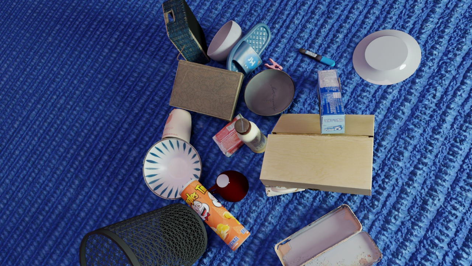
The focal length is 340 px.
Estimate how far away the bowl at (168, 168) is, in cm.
100.4
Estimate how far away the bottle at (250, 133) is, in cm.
91.1
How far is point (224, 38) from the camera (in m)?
1.051
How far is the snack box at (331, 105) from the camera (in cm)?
86.2
